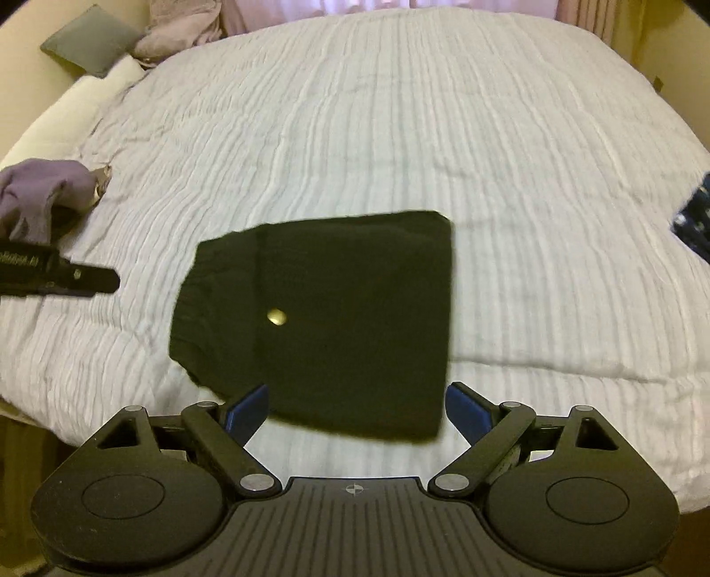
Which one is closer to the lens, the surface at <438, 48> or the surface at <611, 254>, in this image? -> The surface at <611, 254>.
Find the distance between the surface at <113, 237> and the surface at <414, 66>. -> 73.0 cm.
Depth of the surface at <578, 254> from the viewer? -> 34.5 cm.
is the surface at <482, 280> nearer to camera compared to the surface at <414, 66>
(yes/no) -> Yes.
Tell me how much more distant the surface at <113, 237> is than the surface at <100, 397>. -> 14.0 cm.
